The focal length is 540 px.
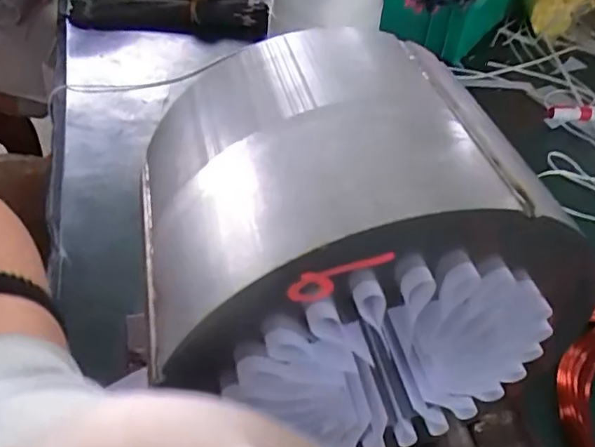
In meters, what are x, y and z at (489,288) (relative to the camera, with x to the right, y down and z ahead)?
(0.058, 0.019, 0.158)

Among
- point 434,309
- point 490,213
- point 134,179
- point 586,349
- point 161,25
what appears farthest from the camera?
point 161,25

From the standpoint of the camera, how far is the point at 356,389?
17.7 centimetres

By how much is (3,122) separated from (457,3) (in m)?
0.81

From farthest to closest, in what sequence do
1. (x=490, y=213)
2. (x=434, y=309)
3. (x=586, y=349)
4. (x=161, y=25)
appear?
1. (x=161, y=25)
2. (x=586, y=349)
3. (x=434, y=309)
4. (x=490, y=213)

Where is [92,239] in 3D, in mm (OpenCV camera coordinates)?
(-146, 12, 398)

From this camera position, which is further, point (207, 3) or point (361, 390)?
point (207, 3)

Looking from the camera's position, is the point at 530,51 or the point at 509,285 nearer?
the point at 509,285

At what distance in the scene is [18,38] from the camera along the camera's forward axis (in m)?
0.90

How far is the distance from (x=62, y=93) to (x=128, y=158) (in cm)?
11.6

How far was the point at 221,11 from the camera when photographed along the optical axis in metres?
0.61

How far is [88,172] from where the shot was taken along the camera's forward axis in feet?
1.45

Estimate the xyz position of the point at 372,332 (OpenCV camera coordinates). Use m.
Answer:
(0.023, 0.033, 0.161)

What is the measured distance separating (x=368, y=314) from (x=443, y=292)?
24 millimetres

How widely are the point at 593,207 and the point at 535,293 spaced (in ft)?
1.05

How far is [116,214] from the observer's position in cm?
41.3

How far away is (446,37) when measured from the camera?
55.7 centimetres

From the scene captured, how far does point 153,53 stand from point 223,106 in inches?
12.98

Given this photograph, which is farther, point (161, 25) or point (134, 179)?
point (161, 25)

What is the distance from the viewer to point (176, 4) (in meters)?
0.62

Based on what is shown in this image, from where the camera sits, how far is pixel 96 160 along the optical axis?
456mm

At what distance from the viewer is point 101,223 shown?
0.41 metres

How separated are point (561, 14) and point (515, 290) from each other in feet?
1.91
